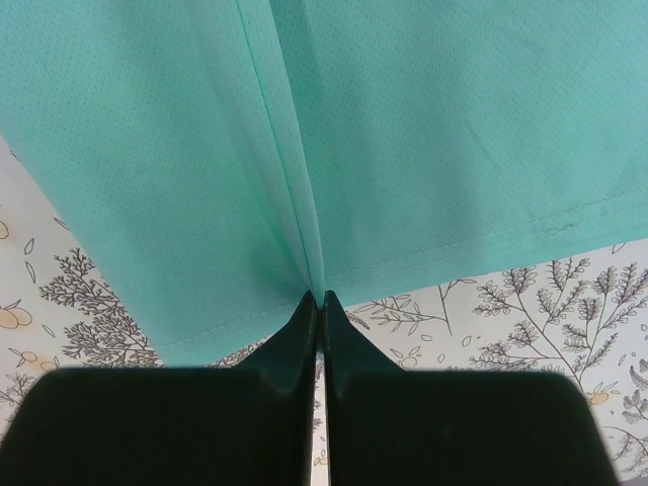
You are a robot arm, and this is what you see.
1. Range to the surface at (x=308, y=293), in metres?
Roughly 0.142 metres
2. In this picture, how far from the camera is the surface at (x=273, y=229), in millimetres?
Roughly 140 millimetres
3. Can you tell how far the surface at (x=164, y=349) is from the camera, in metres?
Roughly 0.165 metres
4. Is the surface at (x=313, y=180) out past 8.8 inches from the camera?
No
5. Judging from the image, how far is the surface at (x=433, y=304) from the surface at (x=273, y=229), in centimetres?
Roughly 8.0 centimetres
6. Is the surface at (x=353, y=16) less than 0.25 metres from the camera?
Yes
